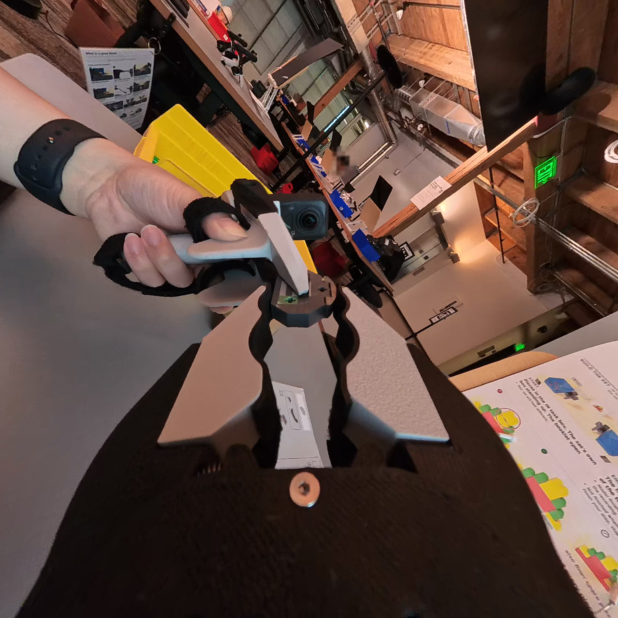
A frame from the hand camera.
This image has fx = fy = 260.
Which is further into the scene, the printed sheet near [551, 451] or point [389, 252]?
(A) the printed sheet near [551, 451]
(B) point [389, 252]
B
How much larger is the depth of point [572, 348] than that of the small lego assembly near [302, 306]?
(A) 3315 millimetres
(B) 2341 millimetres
A
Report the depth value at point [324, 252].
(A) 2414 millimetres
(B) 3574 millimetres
B
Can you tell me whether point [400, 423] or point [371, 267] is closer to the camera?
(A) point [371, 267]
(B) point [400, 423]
B
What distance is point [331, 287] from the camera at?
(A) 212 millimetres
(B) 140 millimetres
B
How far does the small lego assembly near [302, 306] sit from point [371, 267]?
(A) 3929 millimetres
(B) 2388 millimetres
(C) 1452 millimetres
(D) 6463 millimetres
B
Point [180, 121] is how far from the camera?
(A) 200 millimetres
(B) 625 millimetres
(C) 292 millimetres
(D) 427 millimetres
D
